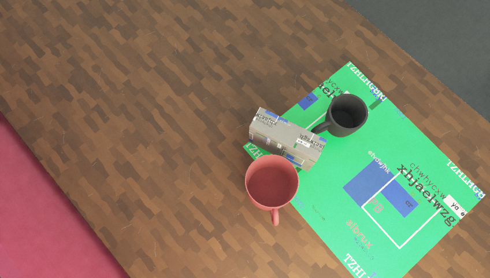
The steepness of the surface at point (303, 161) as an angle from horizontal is 90°.
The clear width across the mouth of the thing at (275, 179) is 3.6 in.
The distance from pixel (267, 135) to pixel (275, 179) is 4.7 in.
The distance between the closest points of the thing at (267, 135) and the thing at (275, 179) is 0.7 in.
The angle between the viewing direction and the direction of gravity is 17°.
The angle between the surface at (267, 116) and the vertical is 90°.
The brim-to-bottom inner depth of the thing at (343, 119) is 2.6 in.
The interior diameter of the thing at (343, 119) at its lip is 2.7 in.
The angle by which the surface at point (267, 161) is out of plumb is 3°.
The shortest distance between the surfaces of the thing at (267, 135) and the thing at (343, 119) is 0.9 in.
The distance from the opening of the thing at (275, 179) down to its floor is 3.3 in.
